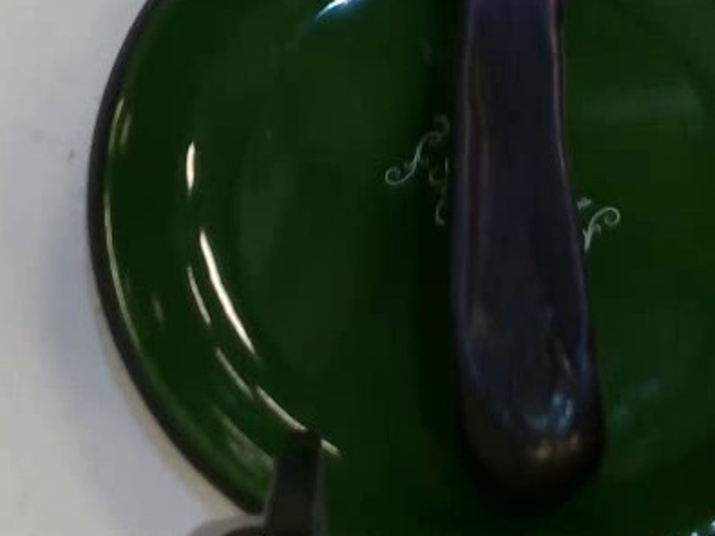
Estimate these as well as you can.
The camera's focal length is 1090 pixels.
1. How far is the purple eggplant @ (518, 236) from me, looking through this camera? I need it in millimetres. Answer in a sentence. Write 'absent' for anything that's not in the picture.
It's about 291 millimetres away.
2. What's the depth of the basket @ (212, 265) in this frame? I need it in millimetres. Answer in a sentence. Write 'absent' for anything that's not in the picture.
absent
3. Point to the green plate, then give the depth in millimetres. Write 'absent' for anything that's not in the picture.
(272, 252), 325 millimetres
